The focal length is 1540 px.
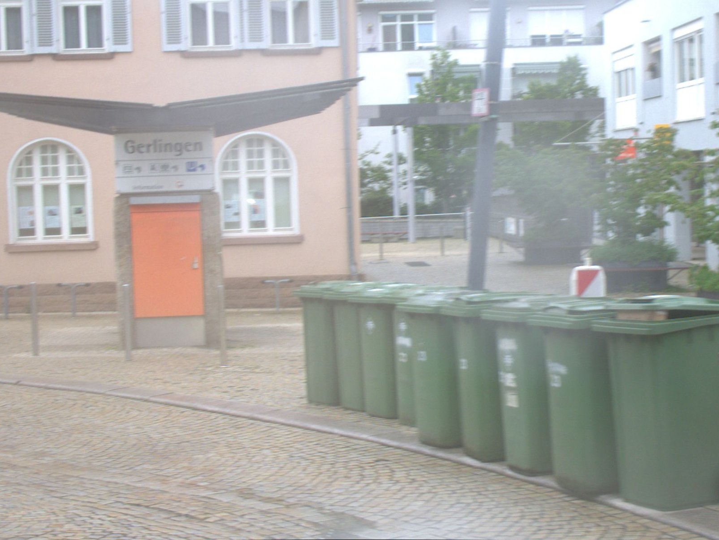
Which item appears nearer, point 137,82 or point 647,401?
point 647,401

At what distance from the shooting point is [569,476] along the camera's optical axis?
28.7 feet

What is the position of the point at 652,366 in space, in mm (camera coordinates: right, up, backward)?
(1527, -497, -8039)

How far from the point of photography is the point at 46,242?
99.1ft

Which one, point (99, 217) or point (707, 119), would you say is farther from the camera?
point (707, 119)

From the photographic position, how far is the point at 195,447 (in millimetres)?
12074

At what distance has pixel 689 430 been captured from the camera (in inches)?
313

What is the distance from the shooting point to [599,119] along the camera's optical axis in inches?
2762

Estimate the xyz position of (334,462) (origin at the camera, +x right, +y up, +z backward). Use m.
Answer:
(-0.18, -1.35, -10.94)

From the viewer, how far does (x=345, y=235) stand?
99.6 feet

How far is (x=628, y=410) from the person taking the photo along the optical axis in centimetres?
825

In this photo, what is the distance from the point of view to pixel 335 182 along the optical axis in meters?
30.3

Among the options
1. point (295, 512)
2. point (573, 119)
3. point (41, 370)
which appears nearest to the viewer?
point (295, 512)

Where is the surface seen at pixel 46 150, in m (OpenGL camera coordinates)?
(-6.11, 2.30, -30.07)

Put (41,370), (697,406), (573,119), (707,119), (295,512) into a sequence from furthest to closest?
(573,119)
(707,119)
(41,370)
(295,512)
(697,406)

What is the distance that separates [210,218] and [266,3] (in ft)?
35.5

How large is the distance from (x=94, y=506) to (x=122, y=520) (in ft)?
2.42

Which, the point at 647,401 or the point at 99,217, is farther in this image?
the point at 99,217

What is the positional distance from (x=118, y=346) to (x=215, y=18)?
34.2 ft

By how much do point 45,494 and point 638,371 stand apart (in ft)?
14.9

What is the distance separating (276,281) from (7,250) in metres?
5.26

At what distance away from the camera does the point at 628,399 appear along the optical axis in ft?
27.0

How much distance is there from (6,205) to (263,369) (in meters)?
13.8
